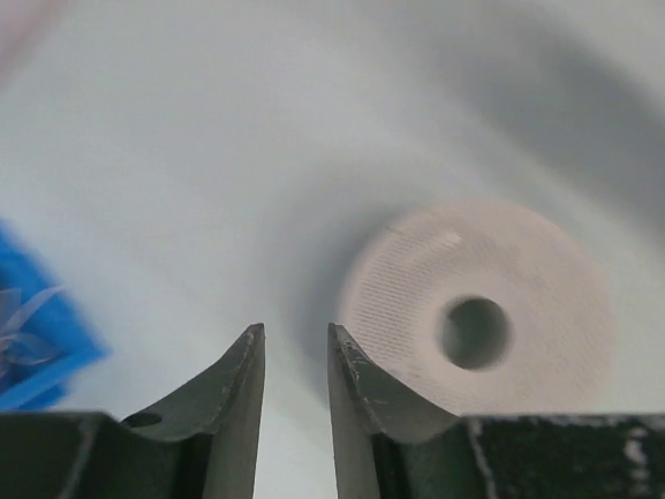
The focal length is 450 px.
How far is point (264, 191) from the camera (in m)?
0.400
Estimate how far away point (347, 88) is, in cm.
40.0
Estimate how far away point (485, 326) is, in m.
0.342
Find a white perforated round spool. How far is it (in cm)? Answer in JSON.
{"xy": [440, 258], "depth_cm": 32.5}
